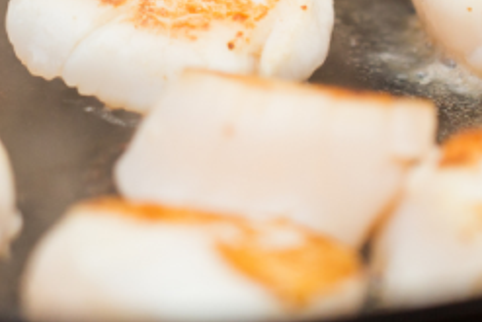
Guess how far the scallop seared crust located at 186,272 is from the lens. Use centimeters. Along the camera's viewing axis, the scallop seared crust located at 186,272 is 20.8cm out.
